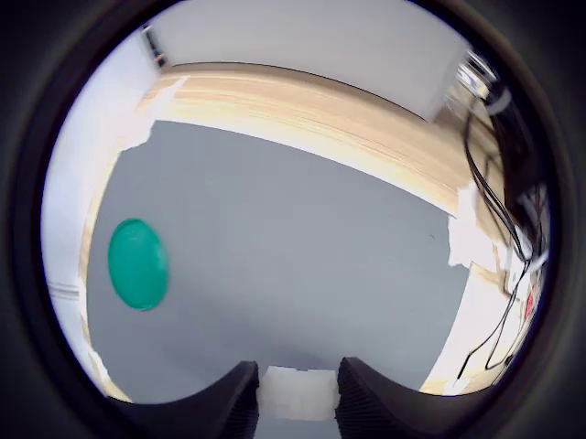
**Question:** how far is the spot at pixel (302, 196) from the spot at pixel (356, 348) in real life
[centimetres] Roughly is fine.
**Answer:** about 13 centimeters

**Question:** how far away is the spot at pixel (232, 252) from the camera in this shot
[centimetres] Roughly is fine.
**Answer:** about 19 centimeters

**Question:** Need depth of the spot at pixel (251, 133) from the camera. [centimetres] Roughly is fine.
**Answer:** about 21 centimeters

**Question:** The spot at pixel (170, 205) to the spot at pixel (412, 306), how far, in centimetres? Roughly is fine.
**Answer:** about 22 centimeters

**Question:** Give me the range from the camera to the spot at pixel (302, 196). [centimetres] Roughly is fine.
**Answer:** about 20 centimeters

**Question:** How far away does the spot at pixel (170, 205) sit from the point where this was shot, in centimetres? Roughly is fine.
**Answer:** about 20 centimeters

